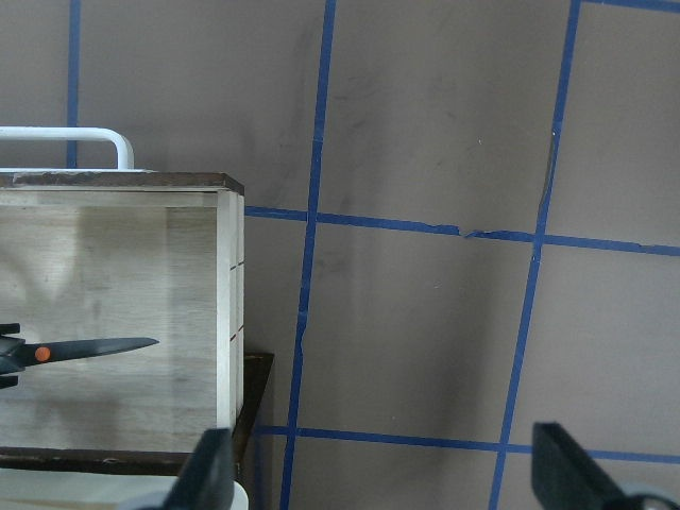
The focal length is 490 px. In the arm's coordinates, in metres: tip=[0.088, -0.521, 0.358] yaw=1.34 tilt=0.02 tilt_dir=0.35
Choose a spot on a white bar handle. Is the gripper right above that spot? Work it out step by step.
White bar handle: at (7, 132)
Spot straight below the gripper: (350, 271)
Error right in the image ≈ -0.251 m
Error up in the image ≈ 0.130 m
Image right, in the arm's axes = (cos(yaw), sin(yaw)) = (cos(1.34), sin(1.34)) = (0.229, 0.973)
Image up, in the arm's axes = (-sin(yaw), cos(yaw)) = (-0.973, 0.229)
Move = error right * image right + error up * image up = -0.251 * (0.229, 0.973) + 0.130 * (-0.973, 0.229) = (-0.184, -0.214) m
Target = tip + move = (0.088, -0.521) + (-0.184, -0.214) = (-0.096, -0.735) m
Length of the move = sqrt((-0.184)^2 + (-0.214)^2) = 0.282 m
Lined up (within 0.02 m)? 0.282 >= 0.02, so no
